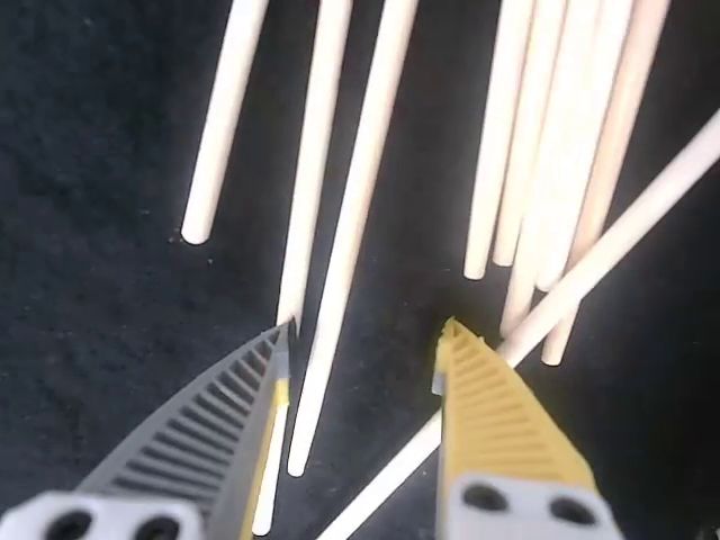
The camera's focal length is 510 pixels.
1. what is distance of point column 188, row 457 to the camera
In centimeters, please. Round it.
9 centimeters from the camera.
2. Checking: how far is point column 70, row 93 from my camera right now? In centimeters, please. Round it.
I'd estimate 11 centimeters.
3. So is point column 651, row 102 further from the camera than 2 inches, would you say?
yes
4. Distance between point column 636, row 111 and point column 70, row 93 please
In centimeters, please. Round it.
Roughly 12 centimeters in a straight line.
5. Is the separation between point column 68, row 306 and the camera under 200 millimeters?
yes
